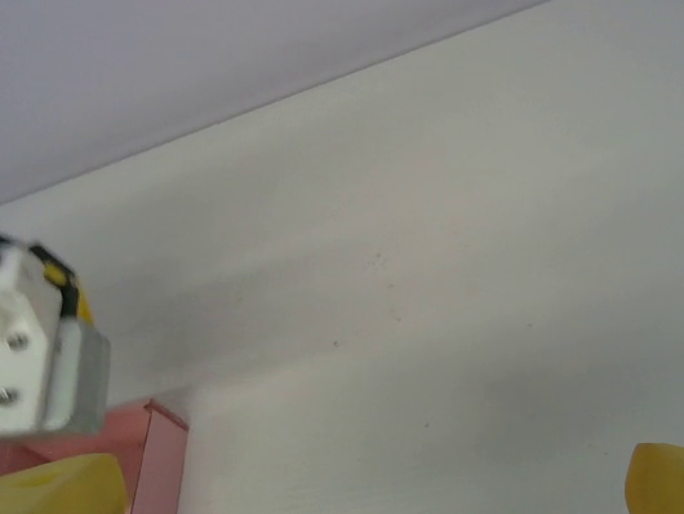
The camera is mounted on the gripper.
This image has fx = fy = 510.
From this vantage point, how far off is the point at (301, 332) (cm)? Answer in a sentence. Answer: The point at (301, 332) has a depth from the camera of 33.7 centimeters.
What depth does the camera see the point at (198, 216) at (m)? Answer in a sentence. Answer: The depth of the point at (198, 216) is 0.459 meters.
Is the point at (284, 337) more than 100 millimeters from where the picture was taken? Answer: yes
